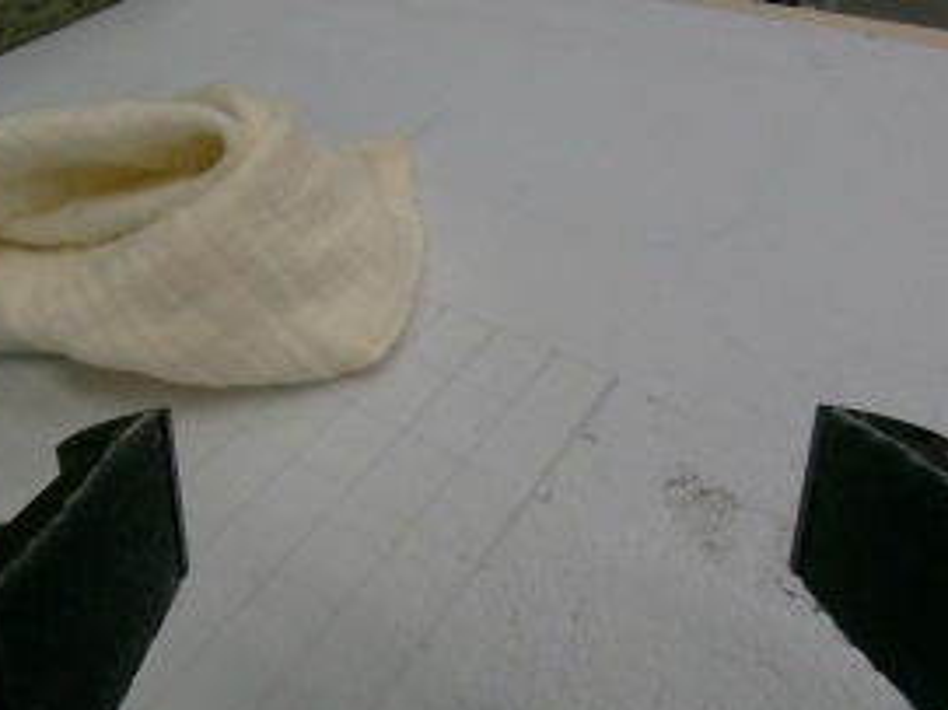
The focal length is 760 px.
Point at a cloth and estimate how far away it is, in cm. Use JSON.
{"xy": [176, 225], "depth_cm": 20.0}
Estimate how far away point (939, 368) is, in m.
0.208
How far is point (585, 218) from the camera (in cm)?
26.7
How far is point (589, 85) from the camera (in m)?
0.334
